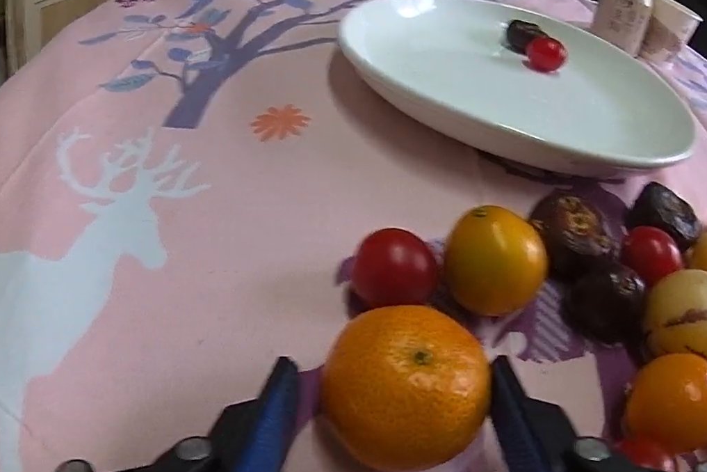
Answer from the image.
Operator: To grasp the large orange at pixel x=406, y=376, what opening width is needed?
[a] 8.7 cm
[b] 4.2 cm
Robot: b
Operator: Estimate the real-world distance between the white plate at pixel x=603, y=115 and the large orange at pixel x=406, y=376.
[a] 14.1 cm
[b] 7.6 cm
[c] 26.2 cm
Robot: c
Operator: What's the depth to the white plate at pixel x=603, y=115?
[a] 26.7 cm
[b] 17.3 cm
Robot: a
